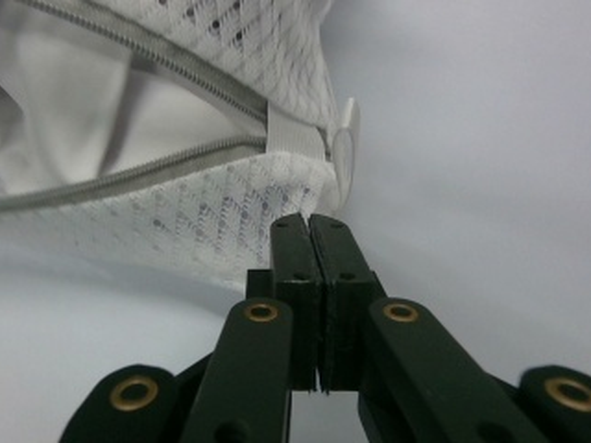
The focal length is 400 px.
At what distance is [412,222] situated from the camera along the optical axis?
143mm

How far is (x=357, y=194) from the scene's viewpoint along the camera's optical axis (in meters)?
0.150

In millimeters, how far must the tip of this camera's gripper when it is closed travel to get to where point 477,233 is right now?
66

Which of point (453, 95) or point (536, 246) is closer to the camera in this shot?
point (536, 246)

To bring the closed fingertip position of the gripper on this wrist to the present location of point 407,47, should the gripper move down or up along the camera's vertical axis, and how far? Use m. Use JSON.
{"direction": "up", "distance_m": 0.090}

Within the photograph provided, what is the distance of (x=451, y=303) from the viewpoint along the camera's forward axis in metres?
0.127

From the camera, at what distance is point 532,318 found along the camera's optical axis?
0.125 meters

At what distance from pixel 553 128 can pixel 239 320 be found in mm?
158

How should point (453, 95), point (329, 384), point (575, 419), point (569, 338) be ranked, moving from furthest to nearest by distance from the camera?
point (453, 95), point (569, 338), point (329, 384), point (575, 419)

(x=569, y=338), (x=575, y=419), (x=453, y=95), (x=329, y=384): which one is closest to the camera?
(x=575, y=419)

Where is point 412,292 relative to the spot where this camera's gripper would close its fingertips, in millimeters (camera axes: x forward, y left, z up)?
(16, -35, -16)

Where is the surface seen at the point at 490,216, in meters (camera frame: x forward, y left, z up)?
(0.144, -0.068, 0.002)

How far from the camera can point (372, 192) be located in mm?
150

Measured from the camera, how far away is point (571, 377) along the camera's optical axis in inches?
2.33

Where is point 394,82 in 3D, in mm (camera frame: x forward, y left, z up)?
(182, -44, 62)

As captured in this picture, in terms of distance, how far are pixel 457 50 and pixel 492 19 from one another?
0.032m

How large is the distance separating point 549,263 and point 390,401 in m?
0.094

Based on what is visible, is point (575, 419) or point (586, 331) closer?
point (575, 419)

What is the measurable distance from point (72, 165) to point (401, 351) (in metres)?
0.158

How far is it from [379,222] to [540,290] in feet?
0.174

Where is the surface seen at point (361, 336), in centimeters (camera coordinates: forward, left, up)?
(7.7, -1.2, -2.2)

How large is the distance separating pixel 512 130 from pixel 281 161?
11.4 cm

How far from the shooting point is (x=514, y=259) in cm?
13.5

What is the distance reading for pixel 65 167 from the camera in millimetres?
166

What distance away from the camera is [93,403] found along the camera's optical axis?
0.172 ft

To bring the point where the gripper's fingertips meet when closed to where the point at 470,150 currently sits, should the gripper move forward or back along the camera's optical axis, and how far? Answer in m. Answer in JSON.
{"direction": "forward", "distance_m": 0.047}

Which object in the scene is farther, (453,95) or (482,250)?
(453,95)
